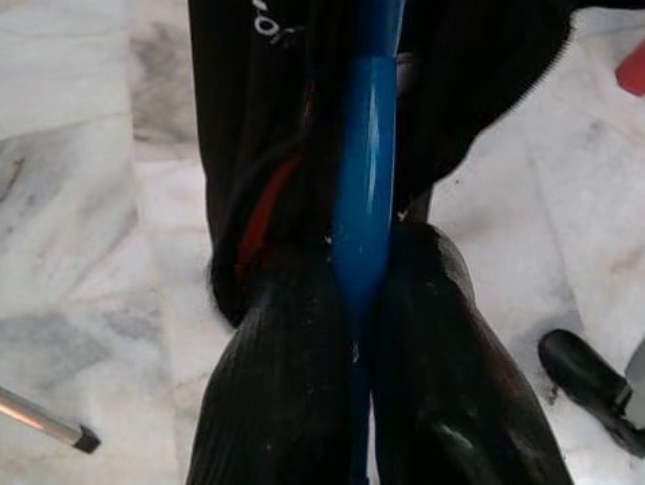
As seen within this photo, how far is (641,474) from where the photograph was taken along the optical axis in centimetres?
72.9

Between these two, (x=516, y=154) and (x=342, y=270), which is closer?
(x=342, y=270)

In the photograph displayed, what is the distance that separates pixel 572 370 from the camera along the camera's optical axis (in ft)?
2.370

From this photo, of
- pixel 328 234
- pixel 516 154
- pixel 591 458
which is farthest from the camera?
pixel 516 154

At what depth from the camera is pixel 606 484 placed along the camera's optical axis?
2.387ft

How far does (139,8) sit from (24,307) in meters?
0.561

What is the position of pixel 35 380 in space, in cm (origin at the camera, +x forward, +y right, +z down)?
(80.3, -42.3, 20.3)

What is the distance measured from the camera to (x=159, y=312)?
82.3 cm

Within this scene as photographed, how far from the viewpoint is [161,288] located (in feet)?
2.734

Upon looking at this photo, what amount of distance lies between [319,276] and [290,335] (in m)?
0.014

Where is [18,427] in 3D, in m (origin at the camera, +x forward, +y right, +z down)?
(0.786, -0.439, 0.267)

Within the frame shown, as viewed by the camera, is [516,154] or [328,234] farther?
[516,154]

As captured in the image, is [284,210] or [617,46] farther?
[617,46]

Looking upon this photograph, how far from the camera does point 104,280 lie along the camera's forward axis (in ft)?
2.760

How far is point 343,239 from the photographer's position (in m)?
0.084

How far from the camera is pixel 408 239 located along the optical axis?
86 millimetres

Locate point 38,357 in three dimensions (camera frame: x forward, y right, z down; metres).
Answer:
(0.813, -0.425, 0.172)

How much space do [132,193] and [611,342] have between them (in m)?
0.755

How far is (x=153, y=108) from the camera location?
0.921 m

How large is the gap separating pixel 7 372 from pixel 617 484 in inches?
34.04

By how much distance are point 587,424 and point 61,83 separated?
99.0cm

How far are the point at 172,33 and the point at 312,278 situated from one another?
0.997 m

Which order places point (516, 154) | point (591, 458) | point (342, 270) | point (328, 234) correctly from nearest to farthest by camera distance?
1. point (342, 270)
2. point (328, 234)
3. point (591, 458)
4. point (516, 154)
